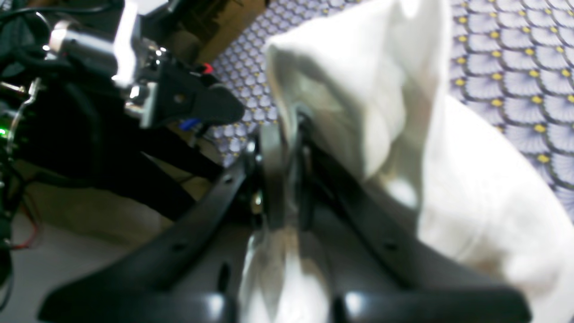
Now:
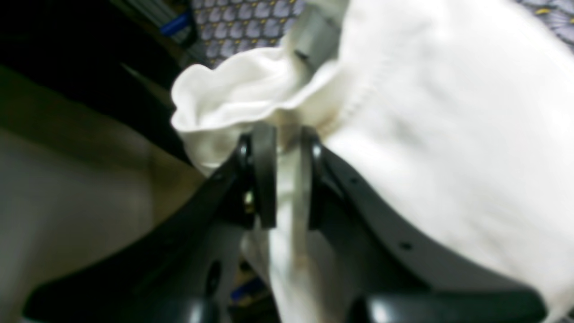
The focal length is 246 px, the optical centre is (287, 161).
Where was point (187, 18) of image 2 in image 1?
[199, 118]
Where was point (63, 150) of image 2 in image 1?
[80, 233]
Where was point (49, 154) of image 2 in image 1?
[67, 238]
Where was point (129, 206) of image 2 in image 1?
hidden
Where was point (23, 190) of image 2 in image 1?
[41, 278]
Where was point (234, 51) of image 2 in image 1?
[240, 145]
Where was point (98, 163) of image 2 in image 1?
[112, 243]
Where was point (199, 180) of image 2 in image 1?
hidden
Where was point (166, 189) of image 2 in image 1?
hidden
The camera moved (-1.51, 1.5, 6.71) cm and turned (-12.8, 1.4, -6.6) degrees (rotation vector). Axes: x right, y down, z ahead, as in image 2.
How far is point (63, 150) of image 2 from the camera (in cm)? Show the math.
Match in image 1: (80, 233)
Lens distortion: small
Corrected for the turn = (80, 233) rotated by (12.8, -1.4, 6.6) degrees = (72, 153)
Shift in x = 72 - 63 = 9 px, too small to triangulate
Depth ≈ 119.4 cm
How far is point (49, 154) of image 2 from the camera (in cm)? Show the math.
Match in image 1: (67, 238)
Lens distortion: small
Corrected for the turn = (67, 238) rotated by (12.8, -1.4, 6.6) degrees = (59, 156)
Shift in x = 59 - 49 = 10 px
Pixels from centre = 59 - 287 = -228 px
Depth = (focal length * move right - pixels from centre * move ahead) / shift = (246 * (-1.51) - (-228) * 6.71) / 10 = (-371.46 - (-1529.88)) / 10 = 1158.42 / 10 = 115.8 cm
